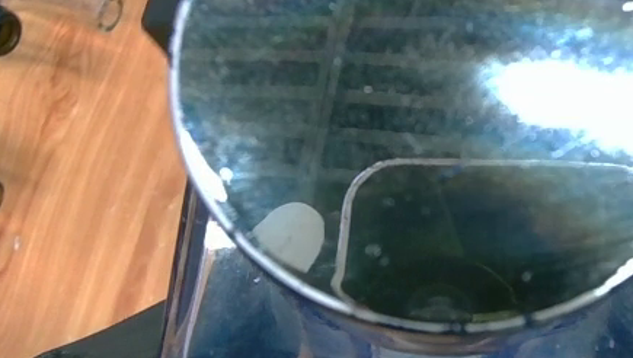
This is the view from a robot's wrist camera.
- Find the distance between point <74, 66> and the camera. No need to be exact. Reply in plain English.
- It's about 54 cm away.
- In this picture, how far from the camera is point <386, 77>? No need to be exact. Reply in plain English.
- I'd say 7 cm.
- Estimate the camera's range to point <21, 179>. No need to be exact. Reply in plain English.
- It's 51 cm away.
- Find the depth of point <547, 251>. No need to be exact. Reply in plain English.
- That's 6 cm.
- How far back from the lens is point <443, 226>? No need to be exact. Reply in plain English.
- The camera is 6 cm from point <443, 226>.
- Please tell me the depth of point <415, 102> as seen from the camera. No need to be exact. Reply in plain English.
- About 7 cm from the camera.
